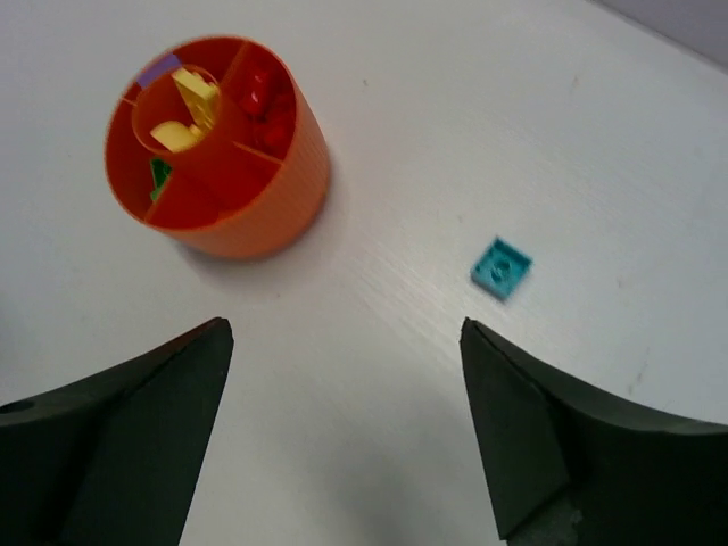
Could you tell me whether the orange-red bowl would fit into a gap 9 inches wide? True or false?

True.

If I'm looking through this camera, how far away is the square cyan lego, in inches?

12.6

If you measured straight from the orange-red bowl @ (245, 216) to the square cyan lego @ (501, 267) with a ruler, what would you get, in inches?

7.1

